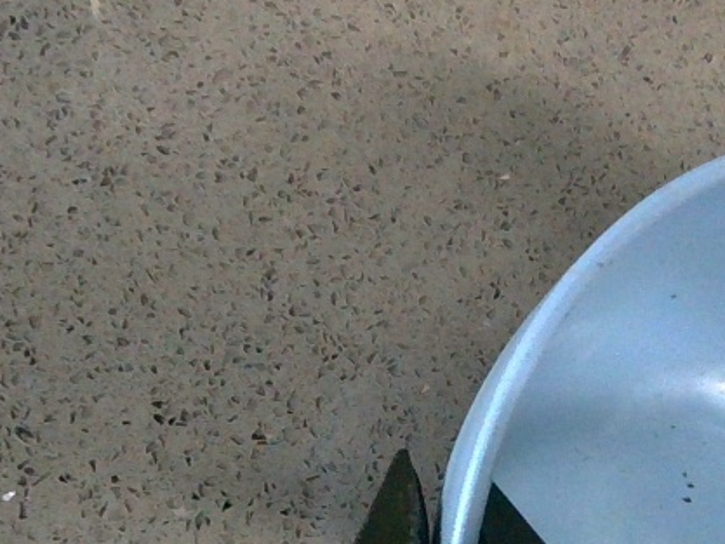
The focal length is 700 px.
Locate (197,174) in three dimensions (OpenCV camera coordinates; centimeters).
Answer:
(-4.0, -2.3, 17.1)

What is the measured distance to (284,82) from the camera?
0.603ft

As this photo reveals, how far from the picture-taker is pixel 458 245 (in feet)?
0.595

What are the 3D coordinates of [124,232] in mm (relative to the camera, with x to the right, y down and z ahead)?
(-55, -9, 162)

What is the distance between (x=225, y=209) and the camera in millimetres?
170

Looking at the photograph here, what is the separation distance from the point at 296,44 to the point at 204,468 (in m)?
0.111

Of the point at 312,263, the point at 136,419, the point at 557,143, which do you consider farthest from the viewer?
the point at 557,143

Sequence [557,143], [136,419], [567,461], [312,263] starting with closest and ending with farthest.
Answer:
1. [567,461]
2. [136,419]
3. [312,263]
4. [557,143]

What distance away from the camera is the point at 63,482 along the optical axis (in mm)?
143

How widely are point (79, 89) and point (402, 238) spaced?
8.6cm

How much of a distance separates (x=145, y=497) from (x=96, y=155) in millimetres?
80

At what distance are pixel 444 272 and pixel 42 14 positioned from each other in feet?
0.385

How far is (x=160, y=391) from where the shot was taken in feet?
0.504

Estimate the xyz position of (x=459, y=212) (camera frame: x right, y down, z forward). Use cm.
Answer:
(2.6, -1.5, 18.5)

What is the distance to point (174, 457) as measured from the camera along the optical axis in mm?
150

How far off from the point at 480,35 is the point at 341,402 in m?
0.112

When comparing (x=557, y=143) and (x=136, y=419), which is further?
(x=557, y=143)

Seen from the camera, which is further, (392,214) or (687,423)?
(392,214)

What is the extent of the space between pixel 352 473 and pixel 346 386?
2.0 centimetres

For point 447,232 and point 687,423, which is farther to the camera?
point 447,232

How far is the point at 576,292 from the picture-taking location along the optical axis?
0.270 feet

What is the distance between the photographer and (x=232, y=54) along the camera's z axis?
183 millimetres

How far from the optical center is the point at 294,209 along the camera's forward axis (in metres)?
0.174
